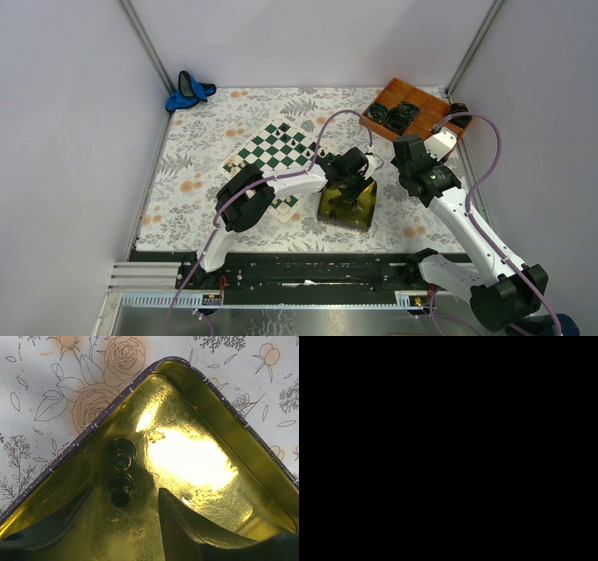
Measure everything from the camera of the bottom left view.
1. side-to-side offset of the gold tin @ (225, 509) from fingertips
right: 7.2 centimeters
